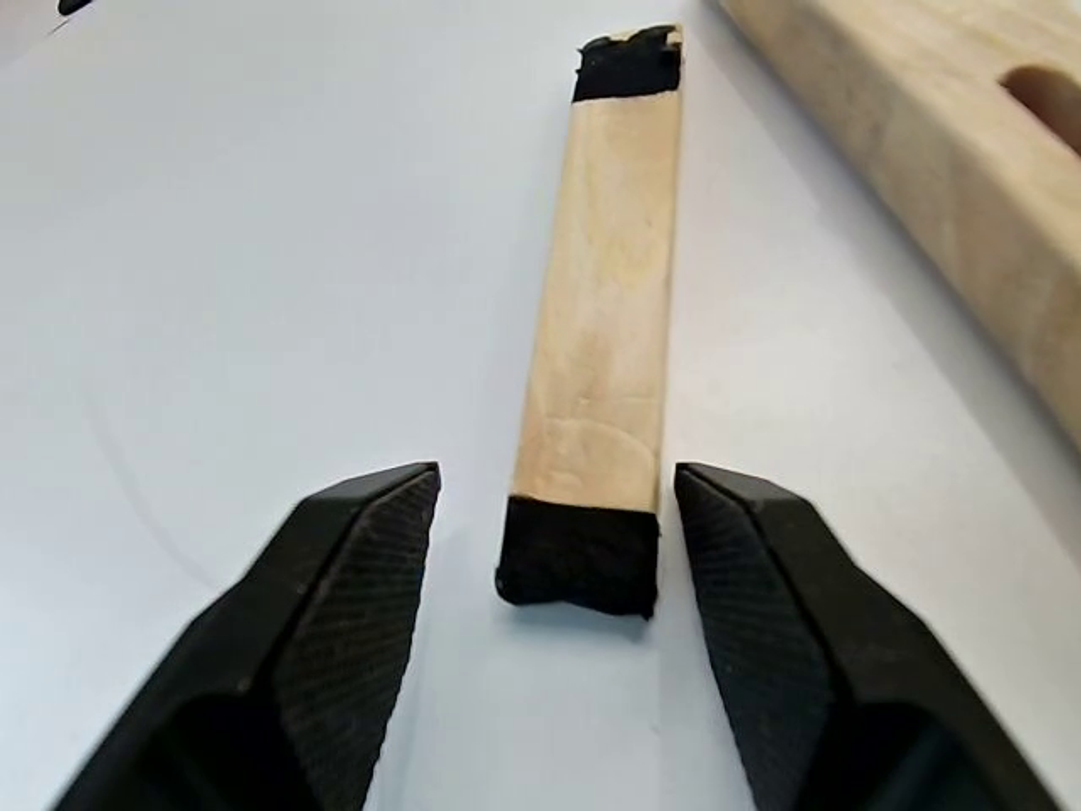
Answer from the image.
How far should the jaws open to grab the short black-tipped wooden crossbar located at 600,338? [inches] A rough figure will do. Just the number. 1
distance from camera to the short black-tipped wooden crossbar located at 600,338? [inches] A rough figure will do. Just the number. 4
